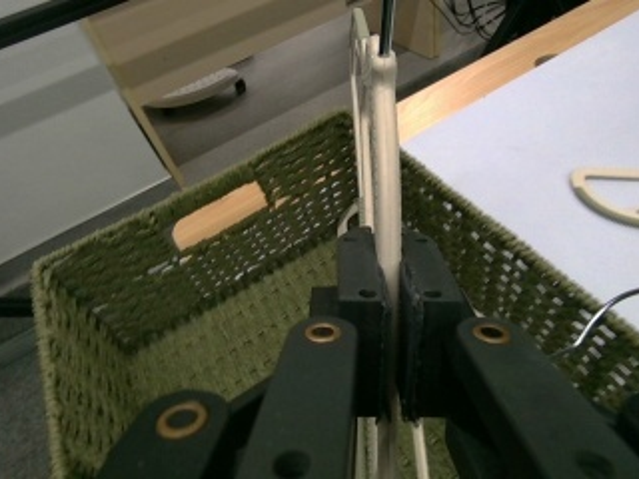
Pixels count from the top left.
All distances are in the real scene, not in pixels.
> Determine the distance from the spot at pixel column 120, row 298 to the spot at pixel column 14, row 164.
112.4 cm
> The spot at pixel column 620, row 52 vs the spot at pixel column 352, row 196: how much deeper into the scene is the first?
11.4 cm
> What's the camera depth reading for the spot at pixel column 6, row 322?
129.6 cm
